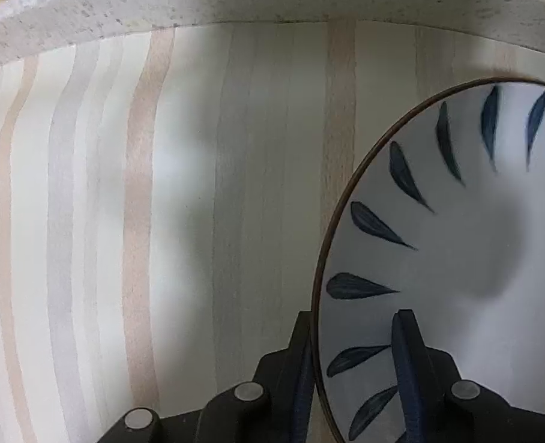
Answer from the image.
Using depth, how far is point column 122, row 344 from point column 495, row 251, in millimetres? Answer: Approx. 159 millimeters.
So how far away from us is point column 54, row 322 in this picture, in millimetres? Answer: Approx. 144 millimeters.
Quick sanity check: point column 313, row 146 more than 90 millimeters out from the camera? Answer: Yes.
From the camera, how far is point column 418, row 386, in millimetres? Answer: Approx. 74 millimeters.
